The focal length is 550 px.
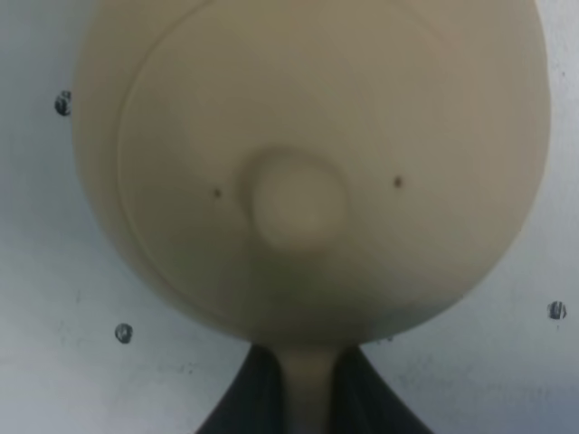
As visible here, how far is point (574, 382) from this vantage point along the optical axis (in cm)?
16.7

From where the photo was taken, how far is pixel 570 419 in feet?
0.57

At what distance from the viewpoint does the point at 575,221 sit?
0.481 ft

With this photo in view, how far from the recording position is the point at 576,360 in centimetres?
16.4

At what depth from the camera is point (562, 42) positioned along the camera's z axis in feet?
0.42

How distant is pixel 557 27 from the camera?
12.8 centimetres

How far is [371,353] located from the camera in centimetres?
17.3
